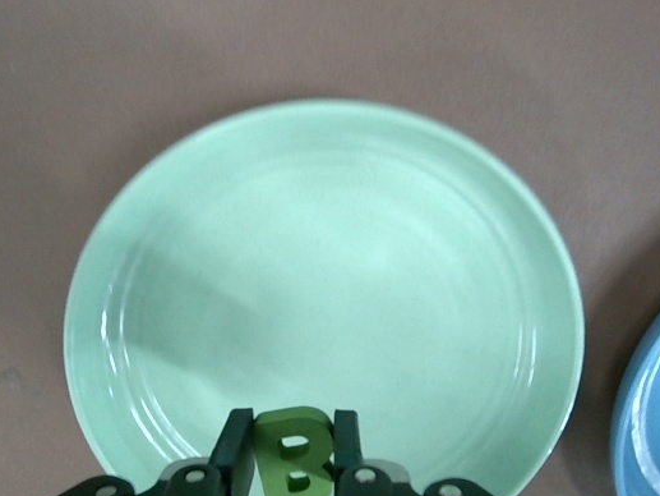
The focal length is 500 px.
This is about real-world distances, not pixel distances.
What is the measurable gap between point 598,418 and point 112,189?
0.235 metres

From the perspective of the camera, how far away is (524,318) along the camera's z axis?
20.0cm

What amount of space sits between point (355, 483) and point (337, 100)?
0.440 feet

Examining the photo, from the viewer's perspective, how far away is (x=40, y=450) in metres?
0.220

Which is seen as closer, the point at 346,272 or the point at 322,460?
the point at 322,460

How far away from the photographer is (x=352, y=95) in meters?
0.189

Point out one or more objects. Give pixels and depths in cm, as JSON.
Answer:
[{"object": "plate", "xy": [321, 253], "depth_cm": 19.8}]

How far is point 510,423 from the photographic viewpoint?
0.683ft

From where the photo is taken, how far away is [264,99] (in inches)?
7.39

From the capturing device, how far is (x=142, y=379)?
0.668 feet

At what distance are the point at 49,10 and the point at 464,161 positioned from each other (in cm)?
15.7

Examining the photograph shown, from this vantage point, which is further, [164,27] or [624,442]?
[624,442]

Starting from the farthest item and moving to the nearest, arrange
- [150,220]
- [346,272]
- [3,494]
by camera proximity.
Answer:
[3,494] → [346,272] → [150,220]

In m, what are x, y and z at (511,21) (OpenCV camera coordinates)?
(0.066, -0.083, 0.185)

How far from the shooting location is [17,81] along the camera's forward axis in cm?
18.3

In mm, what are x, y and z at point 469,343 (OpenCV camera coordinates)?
(59, 40, 208)

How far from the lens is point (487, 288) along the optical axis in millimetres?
201

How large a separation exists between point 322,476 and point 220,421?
0.255 ft
